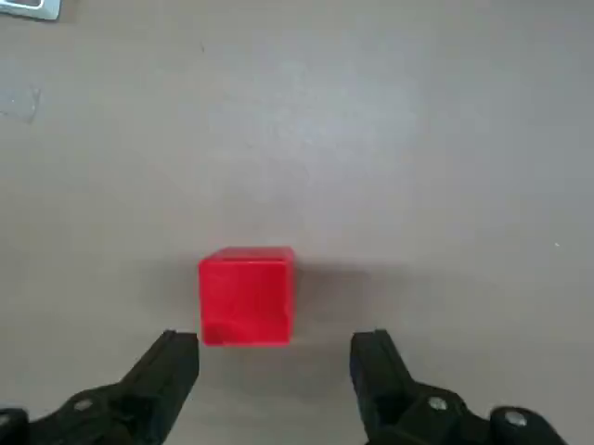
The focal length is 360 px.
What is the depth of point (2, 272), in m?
0.250
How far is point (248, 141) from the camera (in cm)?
23.9
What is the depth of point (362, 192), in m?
0.238
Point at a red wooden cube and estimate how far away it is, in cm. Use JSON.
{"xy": [246, 282], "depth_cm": 18.8}
